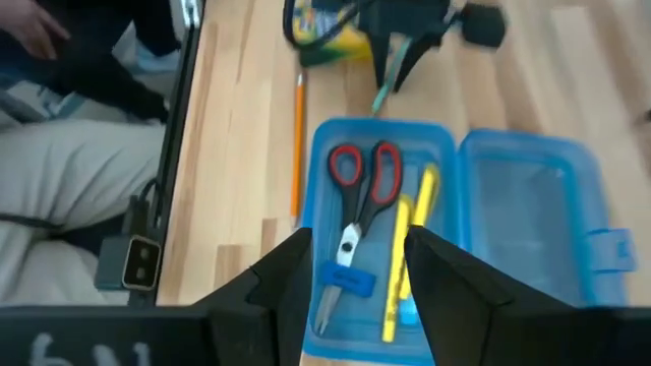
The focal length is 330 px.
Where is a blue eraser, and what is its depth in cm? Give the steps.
Pixel: (344, 280)
Edge pixels: (320, 270), (373, 287)
Size in pixels = sqrt((373 - 320)**2 + (287 - 270)**2) = 56 px
Actual size ~ 5.0 cm
Distance from the camera = focal length * actual size / size in pixels = 330 * 5.0 / 56 = 29.5 cm
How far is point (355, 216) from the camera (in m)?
0.327
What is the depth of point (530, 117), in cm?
37.2
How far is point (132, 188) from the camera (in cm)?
62.7
